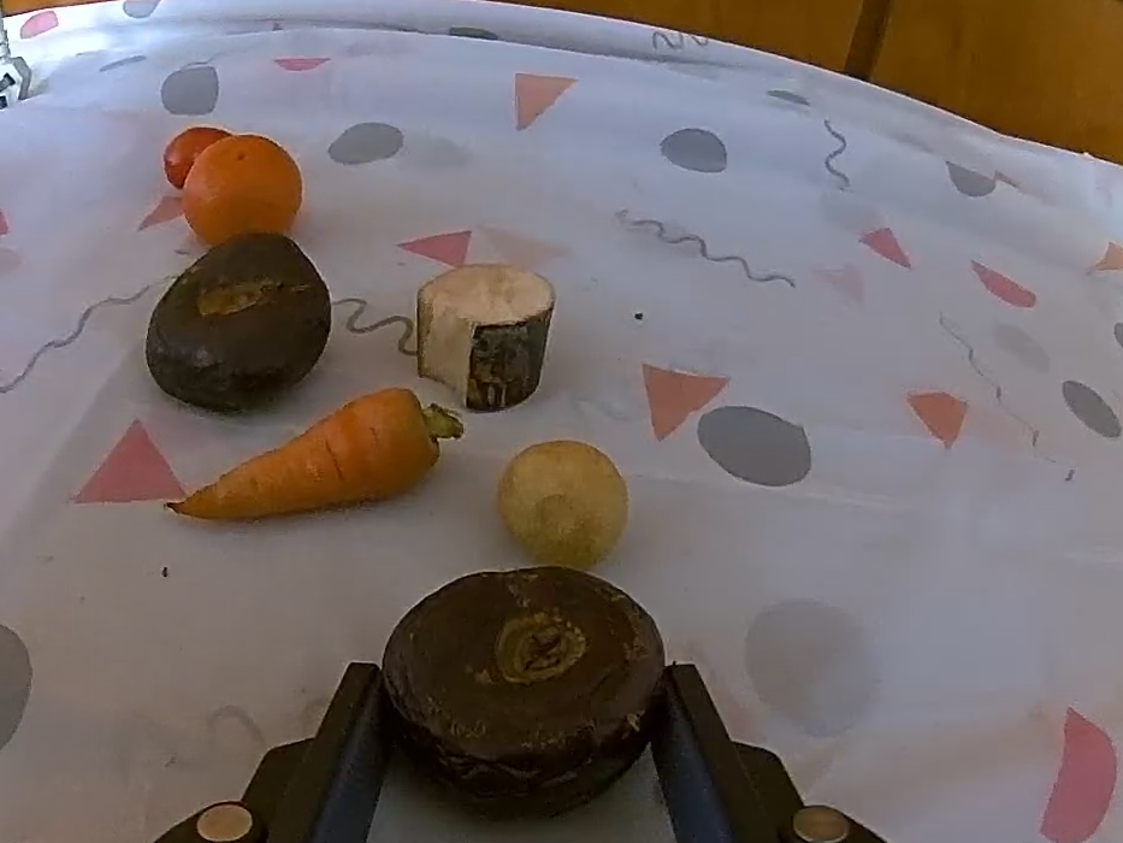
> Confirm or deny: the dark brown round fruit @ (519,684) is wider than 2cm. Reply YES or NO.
YES
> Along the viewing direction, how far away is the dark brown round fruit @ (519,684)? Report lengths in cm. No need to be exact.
10cm
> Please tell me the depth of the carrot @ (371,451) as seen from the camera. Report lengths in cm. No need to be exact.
15cm
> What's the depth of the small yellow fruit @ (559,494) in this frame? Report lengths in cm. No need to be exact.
14cm
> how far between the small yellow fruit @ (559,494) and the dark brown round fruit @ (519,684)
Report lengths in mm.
45mm
